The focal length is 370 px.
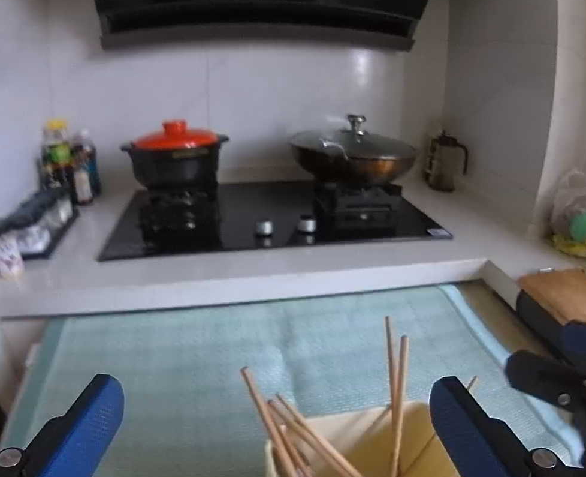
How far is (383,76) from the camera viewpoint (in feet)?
3.624

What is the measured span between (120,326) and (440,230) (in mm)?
709

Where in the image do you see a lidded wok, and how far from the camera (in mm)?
(352,154), 766 mm

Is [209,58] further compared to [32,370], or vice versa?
[209,58]

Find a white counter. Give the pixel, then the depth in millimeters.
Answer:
[230,271], 637 millimeters

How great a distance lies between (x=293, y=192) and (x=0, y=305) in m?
0.787

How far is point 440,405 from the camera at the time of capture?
3.95 inches

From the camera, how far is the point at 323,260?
686 mm

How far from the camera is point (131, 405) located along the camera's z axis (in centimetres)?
42.3

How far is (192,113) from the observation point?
3.407 feet

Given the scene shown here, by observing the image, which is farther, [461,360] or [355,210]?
[355,210]

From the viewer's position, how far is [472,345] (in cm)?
56.1

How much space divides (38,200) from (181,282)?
0.436 m

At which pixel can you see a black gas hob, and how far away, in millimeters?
(271, 224), 750 millimeters

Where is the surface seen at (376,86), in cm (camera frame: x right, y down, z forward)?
(27.3, -49.6, 111.6)

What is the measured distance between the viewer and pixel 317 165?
0.827 metres

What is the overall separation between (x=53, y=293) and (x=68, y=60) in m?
0.752

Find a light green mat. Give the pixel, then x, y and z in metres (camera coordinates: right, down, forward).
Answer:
[170, 380], at (-0.172, 0.197, 0.473)

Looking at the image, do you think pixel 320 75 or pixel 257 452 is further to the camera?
pixel 320 75

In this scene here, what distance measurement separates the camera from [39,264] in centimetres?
63.3

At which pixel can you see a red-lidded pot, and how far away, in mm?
(175,154), 741 mm

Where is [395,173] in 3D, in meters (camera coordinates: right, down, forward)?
(0.238, -0.155, 0.834)
